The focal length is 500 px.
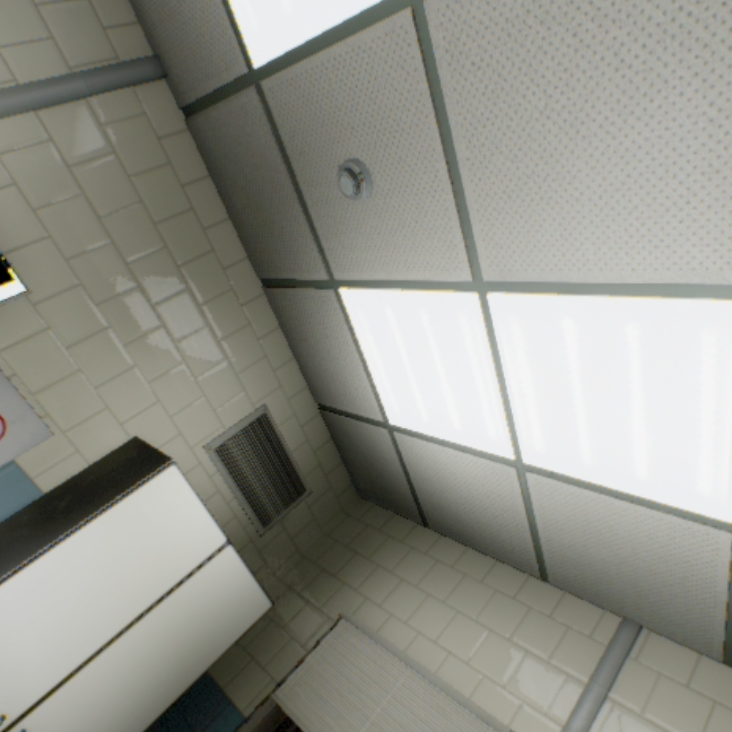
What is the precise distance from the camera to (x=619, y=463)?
2071mm

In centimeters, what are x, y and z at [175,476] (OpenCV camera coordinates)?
(-97, 58, 262)

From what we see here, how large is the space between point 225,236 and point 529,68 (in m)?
2.20

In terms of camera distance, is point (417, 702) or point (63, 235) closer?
point (417, 702)

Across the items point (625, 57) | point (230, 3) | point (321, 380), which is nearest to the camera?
point (625, 57)

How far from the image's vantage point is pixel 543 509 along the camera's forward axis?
102 inches

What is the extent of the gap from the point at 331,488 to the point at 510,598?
169 centimetres

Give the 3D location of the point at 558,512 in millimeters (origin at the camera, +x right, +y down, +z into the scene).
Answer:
(1018, 778, 2528)

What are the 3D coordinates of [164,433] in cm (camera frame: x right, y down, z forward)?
(-123, 43, 317)

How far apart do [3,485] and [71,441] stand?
14.2 inches

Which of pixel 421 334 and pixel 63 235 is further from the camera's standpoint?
pixel 63 235

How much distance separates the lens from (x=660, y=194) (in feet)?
4.82

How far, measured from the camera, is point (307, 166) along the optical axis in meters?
2.53

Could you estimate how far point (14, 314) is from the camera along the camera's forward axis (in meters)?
2.65

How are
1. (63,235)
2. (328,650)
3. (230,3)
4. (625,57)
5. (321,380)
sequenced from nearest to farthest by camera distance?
1. (625,57)
2. (230,3)
3. (63,235)
4. (328,650)
5. (321,380)

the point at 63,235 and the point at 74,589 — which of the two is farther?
the point at 63,235

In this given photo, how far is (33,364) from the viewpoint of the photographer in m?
2.71

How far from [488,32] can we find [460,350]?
124 cm

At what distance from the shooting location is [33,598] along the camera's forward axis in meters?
2.26

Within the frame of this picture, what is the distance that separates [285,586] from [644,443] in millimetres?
2834

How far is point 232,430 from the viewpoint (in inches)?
136

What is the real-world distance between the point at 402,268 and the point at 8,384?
1.91m

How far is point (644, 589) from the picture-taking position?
236 centimetres
